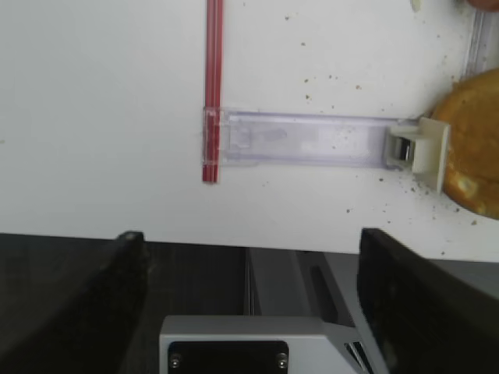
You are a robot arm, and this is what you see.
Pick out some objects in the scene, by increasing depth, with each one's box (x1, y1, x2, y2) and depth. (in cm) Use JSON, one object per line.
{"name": "white plastic clip", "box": [384, 118, 450, 193], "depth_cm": 21.2}
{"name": "brown pancake", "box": [433, 69, 499, 219], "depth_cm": 21.9}
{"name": "red stick", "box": [203, 0, 223, 183], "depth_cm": 24.5}
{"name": "clear plastic strip", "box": [462, 10, 498, 80], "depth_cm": 24.6}

